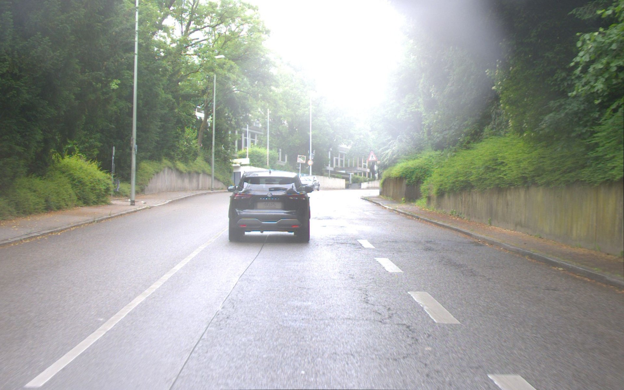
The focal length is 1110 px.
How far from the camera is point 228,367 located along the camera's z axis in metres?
8.88

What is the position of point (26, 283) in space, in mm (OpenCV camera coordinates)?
(-3924, 1276, 15392)

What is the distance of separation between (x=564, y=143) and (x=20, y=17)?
549 inches

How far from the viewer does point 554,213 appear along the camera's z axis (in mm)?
26424

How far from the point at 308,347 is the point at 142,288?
16.9ft

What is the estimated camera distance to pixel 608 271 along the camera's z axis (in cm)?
1736

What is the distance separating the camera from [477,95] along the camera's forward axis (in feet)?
129

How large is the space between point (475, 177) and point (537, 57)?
1412cm

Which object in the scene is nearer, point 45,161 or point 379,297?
point 379,297

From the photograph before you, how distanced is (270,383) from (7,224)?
22.4 m

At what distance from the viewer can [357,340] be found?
10199 mm

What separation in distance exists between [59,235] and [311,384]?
19.2 meters

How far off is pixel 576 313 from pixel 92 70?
3075 cm

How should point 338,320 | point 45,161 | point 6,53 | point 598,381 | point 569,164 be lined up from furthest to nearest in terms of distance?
point 45,161 > point 6,53 > point 569,164 > point 338,320 > point 598,381

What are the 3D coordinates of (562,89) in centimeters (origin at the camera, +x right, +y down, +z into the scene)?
(554, -220, 2442)

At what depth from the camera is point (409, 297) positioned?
45.0 feet

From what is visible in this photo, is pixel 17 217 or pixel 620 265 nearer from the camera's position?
pixel 620 265

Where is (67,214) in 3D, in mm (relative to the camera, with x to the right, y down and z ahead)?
(-7549, 727, 34715)

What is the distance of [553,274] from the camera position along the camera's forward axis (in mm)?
17664

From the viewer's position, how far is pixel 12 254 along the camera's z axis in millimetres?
20801

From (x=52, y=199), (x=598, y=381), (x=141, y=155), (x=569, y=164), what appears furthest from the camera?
(x=141, y=155)

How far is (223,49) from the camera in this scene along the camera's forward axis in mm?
74587
